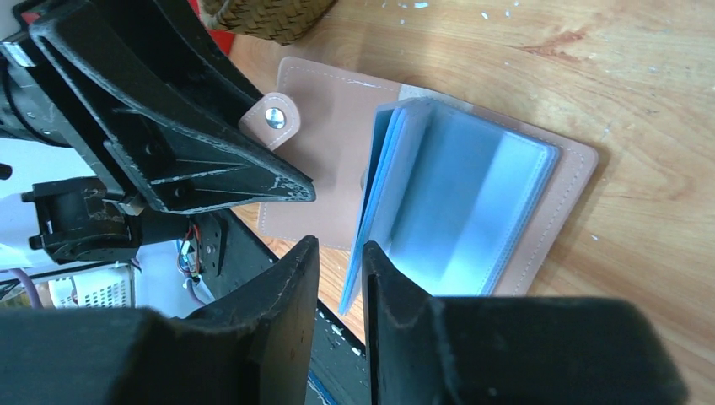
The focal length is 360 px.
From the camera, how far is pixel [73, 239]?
Around 13.3 in.
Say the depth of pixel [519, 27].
Around 6.0 in.
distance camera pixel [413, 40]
Around 7.6 in.
